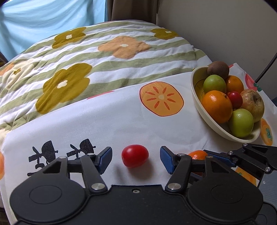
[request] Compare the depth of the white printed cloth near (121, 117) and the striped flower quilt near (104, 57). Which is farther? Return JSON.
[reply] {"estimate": "striped flower quilt"}
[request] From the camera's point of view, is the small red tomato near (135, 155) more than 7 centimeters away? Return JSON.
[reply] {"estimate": true}
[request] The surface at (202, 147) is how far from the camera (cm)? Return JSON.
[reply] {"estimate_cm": 19.0}
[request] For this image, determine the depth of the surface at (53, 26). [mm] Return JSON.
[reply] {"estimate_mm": 815}
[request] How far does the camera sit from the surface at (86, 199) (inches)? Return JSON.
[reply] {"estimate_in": 2.0}
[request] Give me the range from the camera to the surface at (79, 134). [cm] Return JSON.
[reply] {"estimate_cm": 18.7}
